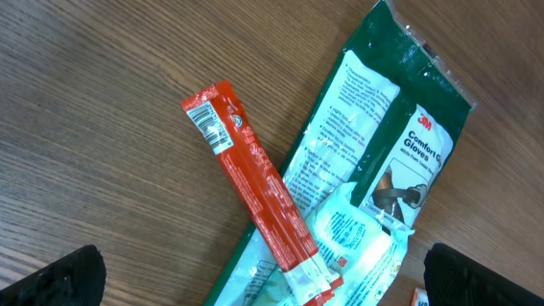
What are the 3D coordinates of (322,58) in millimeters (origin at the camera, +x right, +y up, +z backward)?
(36, 67, -223)

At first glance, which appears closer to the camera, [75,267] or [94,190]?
[75,267]

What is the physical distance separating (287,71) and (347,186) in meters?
0.09

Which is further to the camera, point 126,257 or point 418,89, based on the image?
point 418,89

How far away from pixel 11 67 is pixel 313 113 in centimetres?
17.3

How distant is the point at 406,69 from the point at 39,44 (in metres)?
0.24

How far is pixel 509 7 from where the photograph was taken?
29.1cm

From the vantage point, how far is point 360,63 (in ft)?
0.74

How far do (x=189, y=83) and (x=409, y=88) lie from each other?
0.16 m

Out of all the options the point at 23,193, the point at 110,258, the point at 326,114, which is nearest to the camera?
the point at 23,193

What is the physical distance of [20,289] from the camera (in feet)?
0.22

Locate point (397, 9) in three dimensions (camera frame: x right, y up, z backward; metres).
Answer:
(0.098, 0.113, -0.244)

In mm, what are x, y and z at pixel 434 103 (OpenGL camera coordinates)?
(130, 40, -250)

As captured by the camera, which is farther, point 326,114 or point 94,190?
point 326,114

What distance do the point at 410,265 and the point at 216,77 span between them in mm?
232

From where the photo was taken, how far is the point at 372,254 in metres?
0.21

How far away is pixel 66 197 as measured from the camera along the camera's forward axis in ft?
0.56

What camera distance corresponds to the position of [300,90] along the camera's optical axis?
21.9 centimetres

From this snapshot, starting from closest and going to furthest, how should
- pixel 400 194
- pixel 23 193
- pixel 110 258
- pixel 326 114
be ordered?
pixel 23 193, pixel 110 258, pixel 326 114, pixel 400 194

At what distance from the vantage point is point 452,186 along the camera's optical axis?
28.7cm

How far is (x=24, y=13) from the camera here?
0.511 feet

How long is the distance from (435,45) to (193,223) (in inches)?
9.45

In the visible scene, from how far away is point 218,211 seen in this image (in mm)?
206
